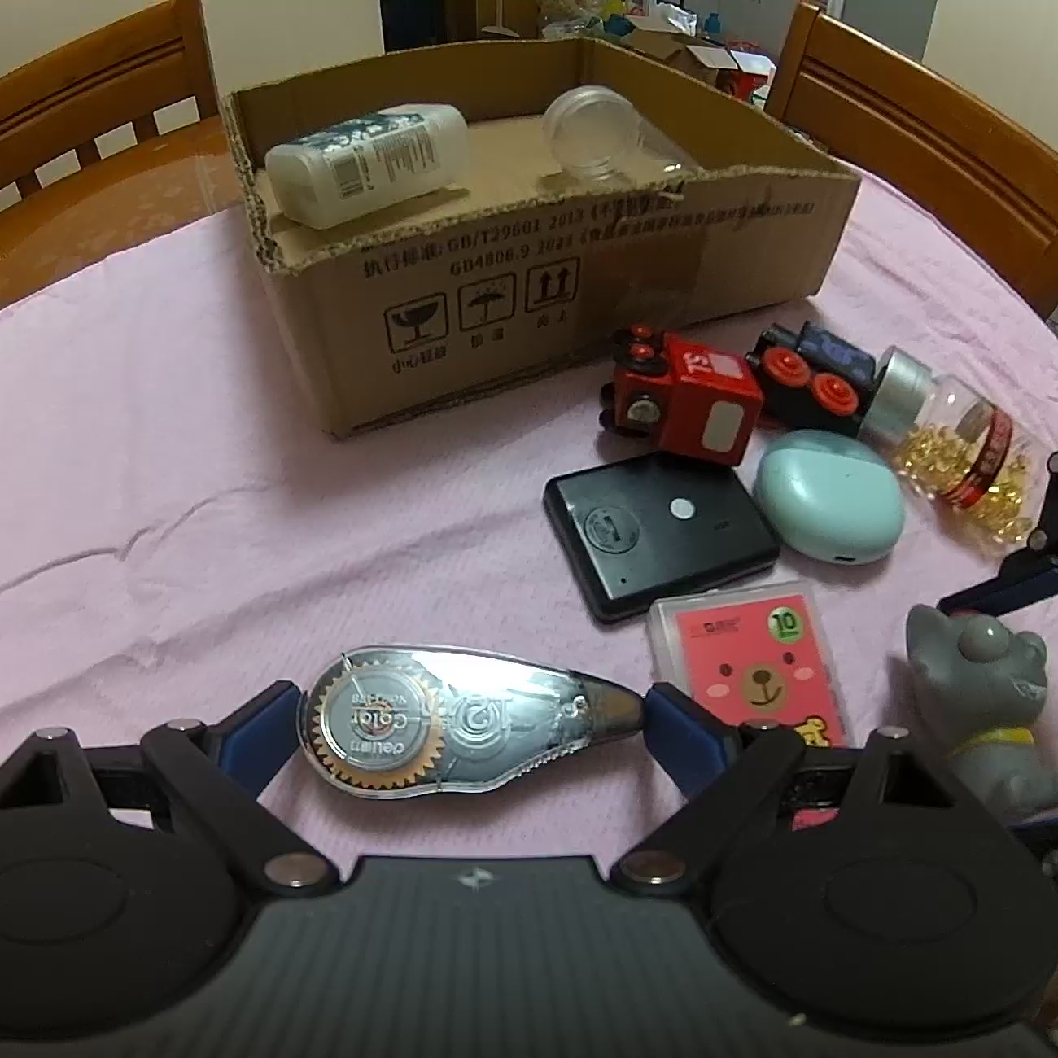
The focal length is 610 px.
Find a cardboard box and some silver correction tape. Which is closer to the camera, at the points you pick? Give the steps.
Cardboard box: pixel (439, 299), depth ≈ 17.6 cm
Silver correction tape: pixel (393, 721), depth ≈ 13.8 cm
Comparison: 13.8 < 17.6
Closer to the camera: silver correction tape
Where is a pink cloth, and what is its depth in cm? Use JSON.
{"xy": [122, 531], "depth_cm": 19.4}
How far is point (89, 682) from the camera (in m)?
0.17
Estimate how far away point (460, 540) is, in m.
0.19
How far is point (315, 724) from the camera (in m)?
0.14
